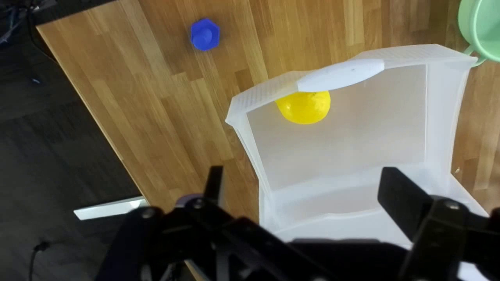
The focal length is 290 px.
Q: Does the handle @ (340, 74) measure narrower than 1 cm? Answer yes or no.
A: No
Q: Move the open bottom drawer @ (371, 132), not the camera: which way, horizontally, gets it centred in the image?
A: left
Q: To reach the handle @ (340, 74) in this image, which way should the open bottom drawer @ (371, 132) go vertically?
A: up
